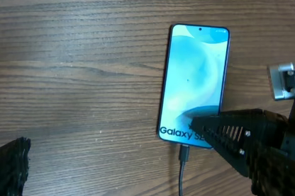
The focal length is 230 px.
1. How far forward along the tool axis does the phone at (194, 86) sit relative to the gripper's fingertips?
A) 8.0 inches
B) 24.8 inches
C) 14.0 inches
A) 8.0 inches
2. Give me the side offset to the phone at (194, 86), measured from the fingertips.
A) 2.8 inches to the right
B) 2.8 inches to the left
A) 2.8 inches to the right
